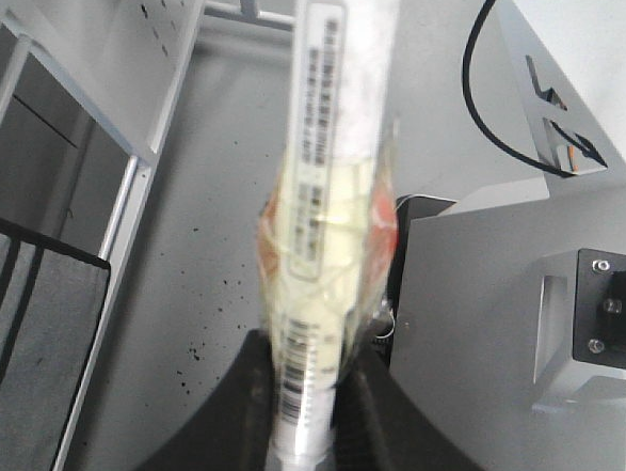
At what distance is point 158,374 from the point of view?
1.03 m

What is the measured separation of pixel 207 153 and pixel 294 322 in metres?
1.07

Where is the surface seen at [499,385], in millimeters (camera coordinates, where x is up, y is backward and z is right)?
(-160, -576, 201)

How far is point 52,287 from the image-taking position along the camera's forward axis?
1.640ft

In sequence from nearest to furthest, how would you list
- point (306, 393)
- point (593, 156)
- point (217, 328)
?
point (306, 393) → point (593, 156) → point (217, 328)

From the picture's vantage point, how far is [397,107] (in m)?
1.16

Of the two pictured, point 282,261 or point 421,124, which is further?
point 421,124

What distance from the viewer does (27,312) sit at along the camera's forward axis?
0.47 m

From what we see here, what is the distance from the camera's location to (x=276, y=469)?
0.14 metres

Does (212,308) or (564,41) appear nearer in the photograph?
(564,41)

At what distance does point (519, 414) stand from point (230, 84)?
2.935 feet

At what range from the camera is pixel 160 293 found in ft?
3.48

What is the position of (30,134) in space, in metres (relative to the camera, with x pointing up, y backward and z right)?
(0.164, -0.851, -0.458)

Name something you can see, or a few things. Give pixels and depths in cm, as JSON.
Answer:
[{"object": "taped marker pen", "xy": [330, 200], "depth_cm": 8.1}]

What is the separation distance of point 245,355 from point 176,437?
1.07 inches

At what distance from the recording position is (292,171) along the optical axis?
0.08m

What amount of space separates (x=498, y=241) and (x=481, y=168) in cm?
55.8

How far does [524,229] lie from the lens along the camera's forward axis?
57.9cm
